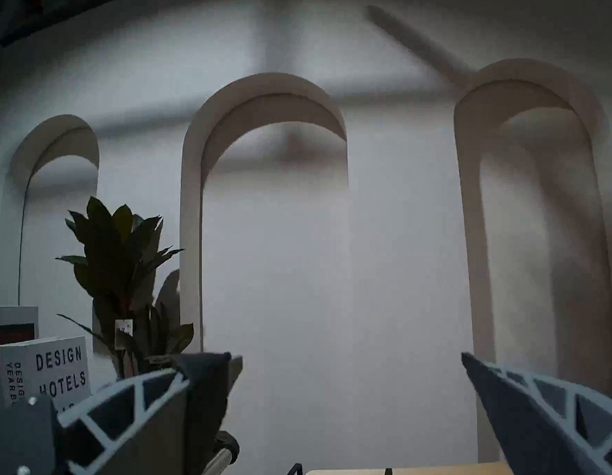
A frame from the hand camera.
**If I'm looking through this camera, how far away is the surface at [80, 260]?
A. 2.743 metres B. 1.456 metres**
B

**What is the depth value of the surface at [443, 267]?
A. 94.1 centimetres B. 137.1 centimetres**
B

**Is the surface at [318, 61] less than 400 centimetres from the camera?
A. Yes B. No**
A

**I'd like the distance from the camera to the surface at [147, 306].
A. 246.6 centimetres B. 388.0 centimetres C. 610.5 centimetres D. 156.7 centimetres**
D

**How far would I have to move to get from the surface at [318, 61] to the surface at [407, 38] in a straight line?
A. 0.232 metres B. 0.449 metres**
B

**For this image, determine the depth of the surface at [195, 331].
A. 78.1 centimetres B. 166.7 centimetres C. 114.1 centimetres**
B

